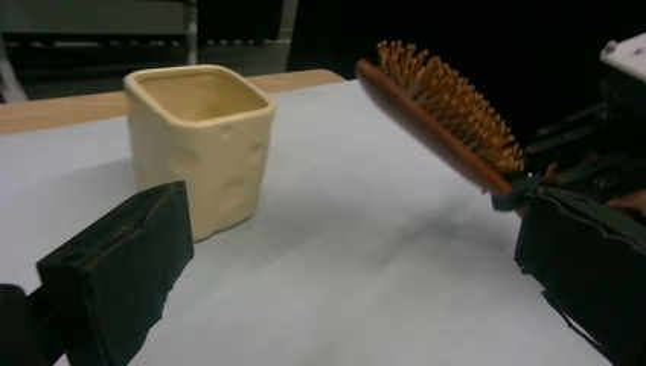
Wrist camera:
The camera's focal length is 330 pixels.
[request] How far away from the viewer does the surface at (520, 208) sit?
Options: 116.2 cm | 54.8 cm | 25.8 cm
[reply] 25.8 cm
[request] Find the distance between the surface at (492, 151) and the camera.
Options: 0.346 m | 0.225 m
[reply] 0.225 m
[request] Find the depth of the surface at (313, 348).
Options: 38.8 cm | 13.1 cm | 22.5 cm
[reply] 22.5 cm
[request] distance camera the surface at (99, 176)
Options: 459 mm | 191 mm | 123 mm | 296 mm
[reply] 296 mm
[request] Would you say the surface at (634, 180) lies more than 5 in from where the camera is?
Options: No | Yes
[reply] Yes
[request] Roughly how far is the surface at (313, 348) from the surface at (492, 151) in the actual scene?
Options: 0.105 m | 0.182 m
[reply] 0.182 m
